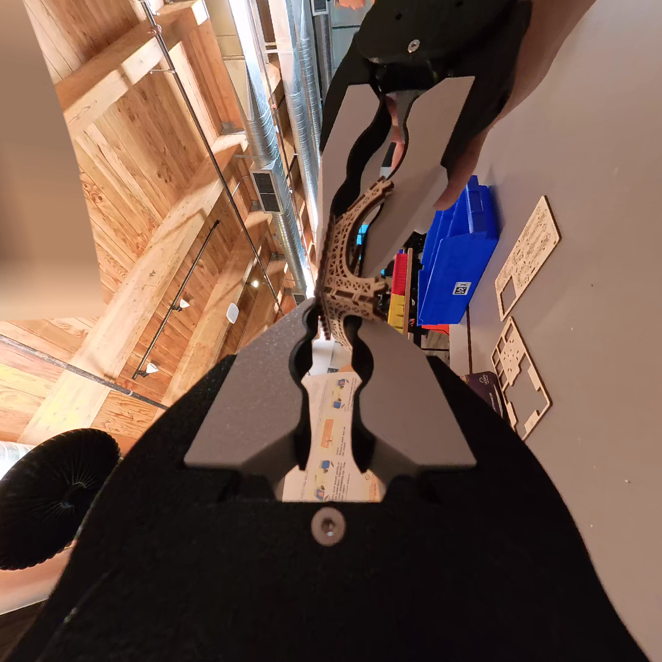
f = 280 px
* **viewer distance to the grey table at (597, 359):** 25 cm
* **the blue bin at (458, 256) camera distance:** 55 cm
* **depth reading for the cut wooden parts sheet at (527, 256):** 40 cm
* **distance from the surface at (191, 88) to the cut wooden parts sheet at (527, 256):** 447 cm
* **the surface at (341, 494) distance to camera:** 52 cm
